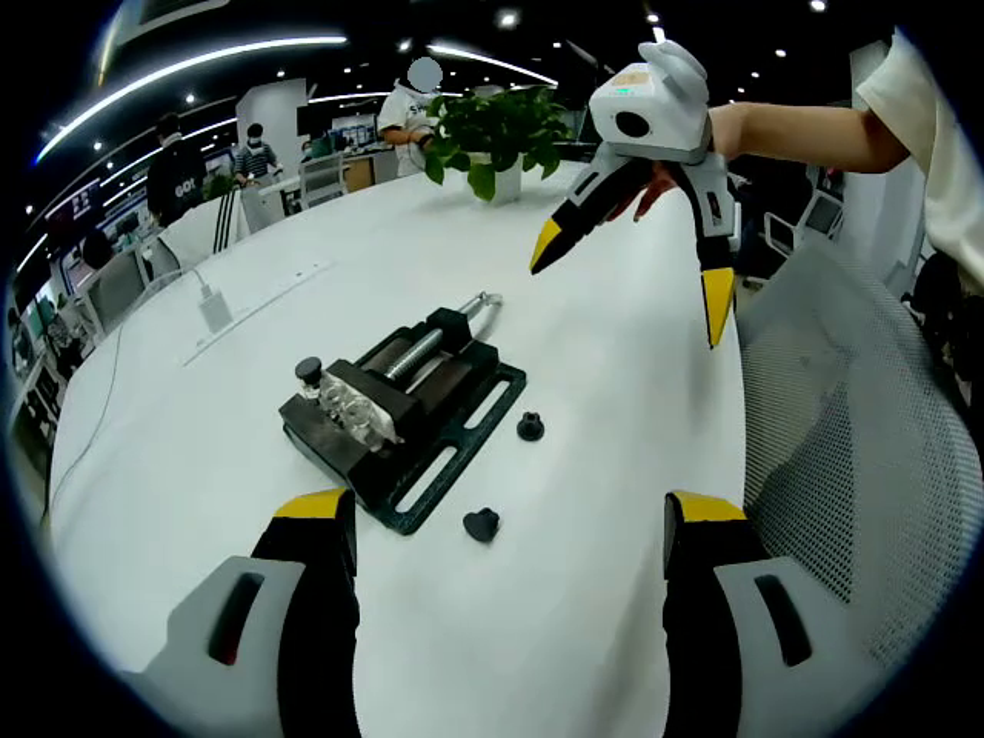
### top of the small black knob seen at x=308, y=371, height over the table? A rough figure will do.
About 0.06 metres

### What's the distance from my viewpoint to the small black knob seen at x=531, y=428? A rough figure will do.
About 0.21 metres

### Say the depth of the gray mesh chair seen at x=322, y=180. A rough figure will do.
About 2.41 metres

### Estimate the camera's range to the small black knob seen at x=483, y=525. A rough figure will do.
About 0.15 metres

